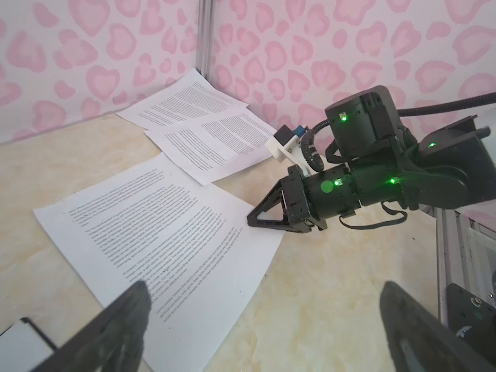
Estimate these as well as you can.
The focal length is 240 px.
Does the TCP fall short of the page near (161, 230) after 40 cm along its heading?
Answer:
no
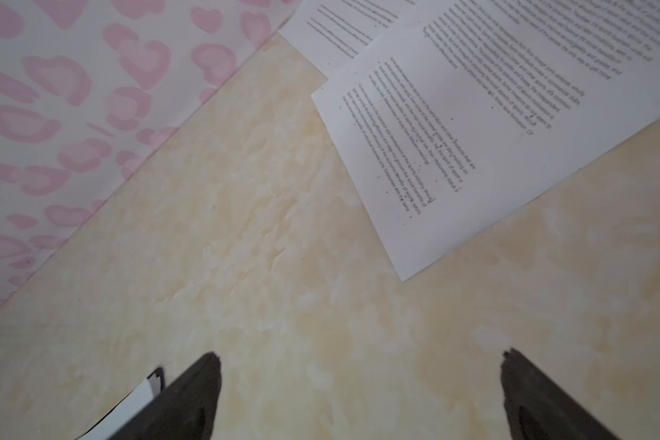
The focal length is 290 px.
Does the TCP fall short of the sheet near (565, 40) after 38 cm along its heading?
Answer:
no
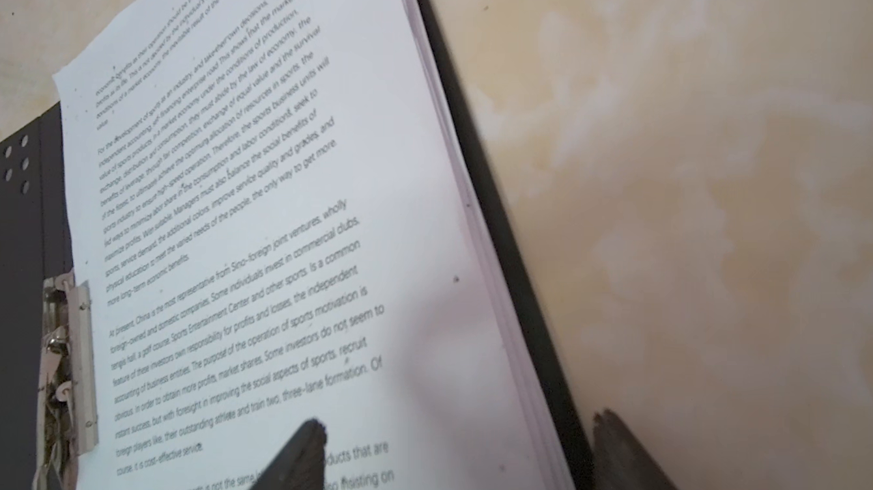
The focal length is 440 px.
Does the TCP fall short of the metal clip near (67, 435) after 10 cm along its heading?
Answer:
no
